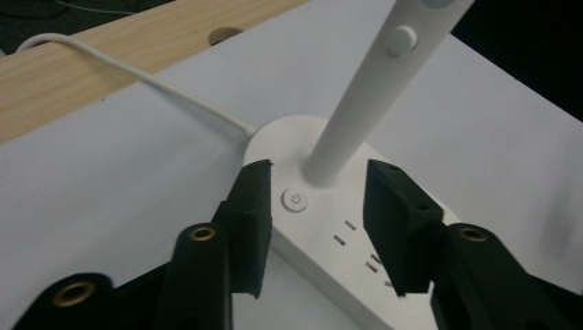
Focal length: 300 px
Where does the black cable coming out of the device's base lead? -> The cable is actually white, and it runs up and left over the wooden strip.
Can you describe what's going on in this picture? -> A dark two-fingered gripper is held over a white device with a rounded base, a power button, outlet-like slots and a slanted post. The device sits on a pale surface, and a white cable runs from it toward a light wooden strip at the upper left.
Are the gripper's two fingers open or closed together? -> Open, with a gap between them.
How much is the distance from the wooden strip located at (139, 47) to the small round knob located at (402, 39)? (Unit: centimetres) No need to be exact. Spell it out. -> Twenty-six centimetres
